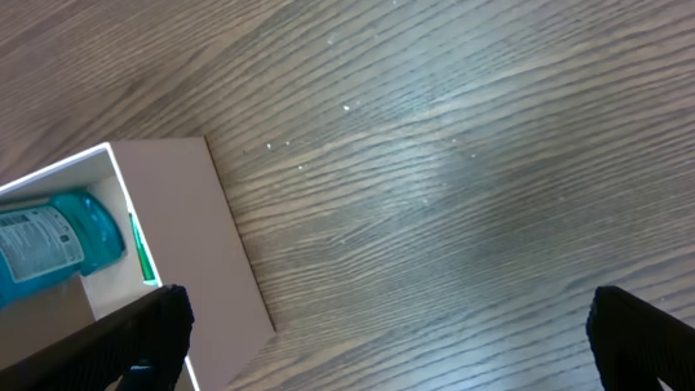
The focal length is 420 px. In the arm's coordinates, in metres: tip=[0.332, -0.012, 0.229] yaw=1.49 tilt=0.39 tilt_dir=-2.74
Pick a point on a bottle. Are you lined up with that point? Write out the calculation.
Bottle: at (47, 240)
Spot straight below the gripper: (442, 175)
Offset right in the image: about -0.310 m
Offset up in the image: about -0.055 m
Image right, in the arm's axes = (cos(yaw), sin(yaw)) = (cos(1.49), sin(1.49)) = (0.081, 0.997)
Image up, in the arm's axes = (-sin(yaw), cos(yaw)) = (-0.997, 0.081)
Move = offset right * image right + offset up * image up = -0.310 * (0.081, 0.997) + (-0.055) * (-0.997, 0.081) = (0.030, -0.314) m
Goal = tip + move = (0.332, -0.012) + (0.030, -0.314) = (0.362, -0.326) m
Length of the move = sqrt(0.030^2 + (-0.314)^2) = 0.315 m
Lined up (within 0.02 m)? 0.315 >= 0.02, so no
